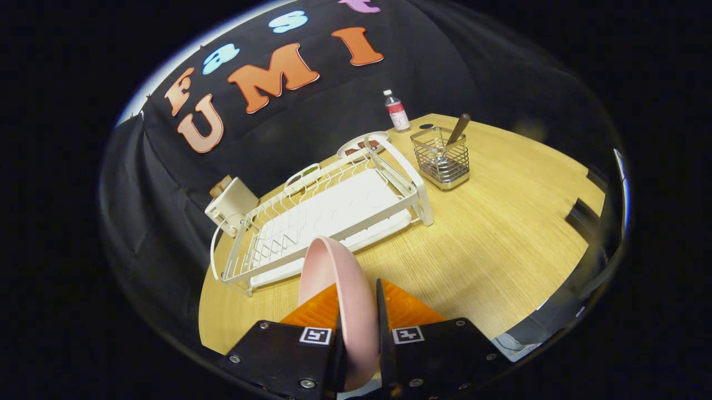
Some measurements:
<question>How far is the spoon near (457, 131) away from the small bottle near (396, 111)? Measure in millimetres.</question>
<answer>390 mm</answer>
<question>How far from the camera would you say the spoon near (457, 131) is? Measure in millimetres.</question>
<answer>214 mm</answer>
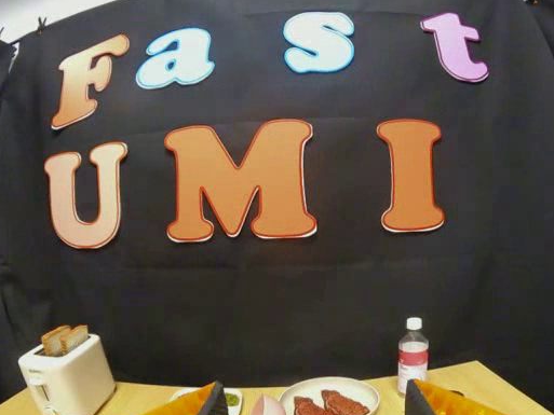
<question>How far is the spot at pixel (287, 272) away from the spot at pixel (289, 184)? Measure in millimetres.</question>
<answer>224 mm</answer>
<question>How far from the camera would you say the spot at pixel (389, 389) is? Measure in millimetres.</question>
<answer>604 mm</answer>
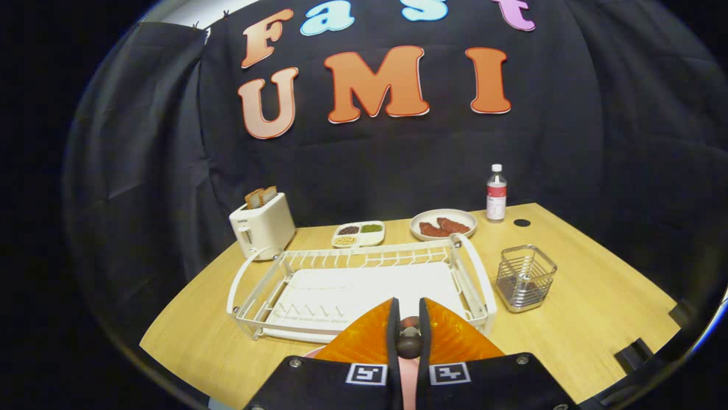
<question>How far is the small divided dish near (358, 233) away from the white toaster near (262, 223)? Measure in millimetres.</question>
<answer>273 mm</answer>
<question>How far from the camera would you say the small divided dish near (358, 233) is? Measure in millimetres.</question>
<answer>691 mm</answer>
